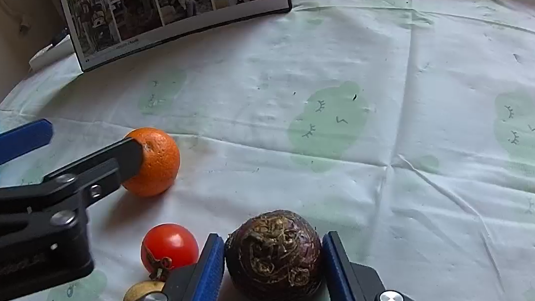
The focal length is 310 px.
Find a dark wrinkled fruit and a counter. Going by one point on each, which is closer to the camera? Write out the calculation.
Dark wrinkled fruit: pixel (274, 257), depth ≈ 10.8 cm
Counter: pixel (451, 143), depth ≈ 14.5 cm
Depths: 10.8 < 14.5
Closer: dark wrinkled fruit
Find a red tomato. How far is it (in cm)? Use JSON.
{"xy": [170, 244], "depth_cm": 12.3}
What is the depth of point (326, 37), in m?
0.241
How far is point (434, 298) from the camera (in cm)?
10.1
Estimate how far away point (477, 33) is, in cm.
20.2
